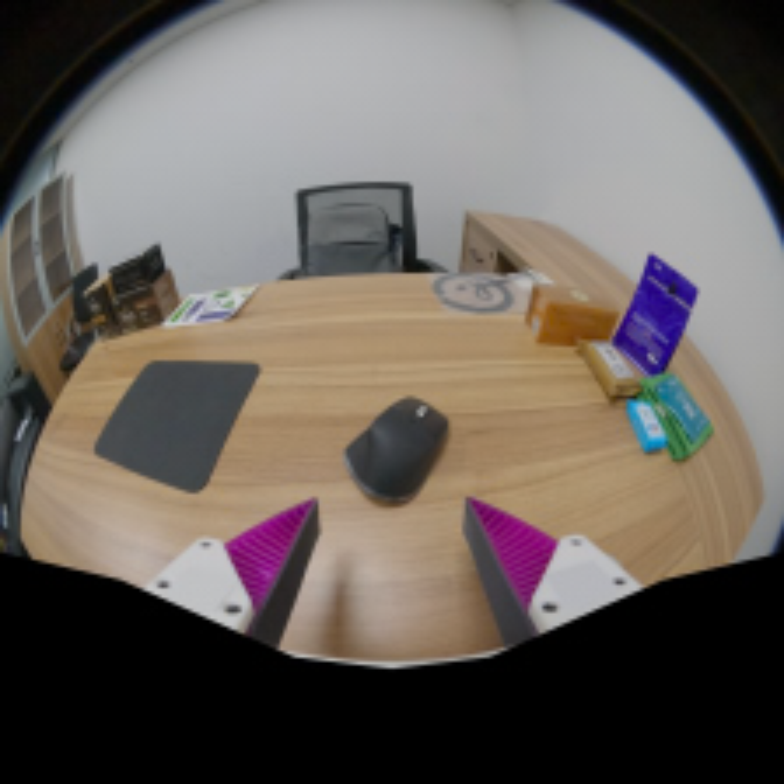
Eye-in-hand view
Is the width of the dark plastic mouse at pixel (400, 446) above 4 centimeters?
yes
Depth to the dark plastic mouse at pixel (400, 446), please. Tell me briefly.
I'd estimate 26.3 centimeters.
